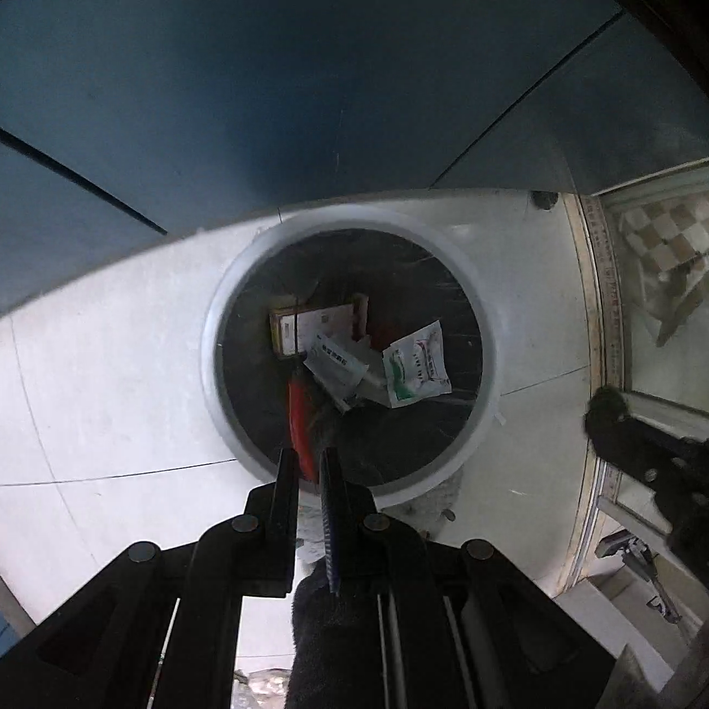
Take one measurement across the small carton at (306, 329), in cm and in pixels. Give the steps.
Physical span ≈ 10.9 cm
Edge pixels: (271, 335), (353, 322)
Span in pixels = √((353 - 271)² + (335 - 322)²) = 83 px
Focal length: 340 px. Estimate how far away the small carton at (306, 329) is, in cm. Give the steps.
Depth = focal length · physical span / span in pixels = 340 · 10.9 / 83 = 44.7 cm
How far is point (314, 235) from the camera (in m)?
0.27
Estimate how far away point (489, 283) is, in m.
0.53
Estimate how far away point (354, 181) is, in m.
0.35
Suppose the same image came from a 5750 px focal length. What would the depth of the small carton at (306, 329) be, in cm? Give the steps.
Depth = focal length · physical span / span in pixels = 5750 · 10.9 / 83 = 755.1 cm
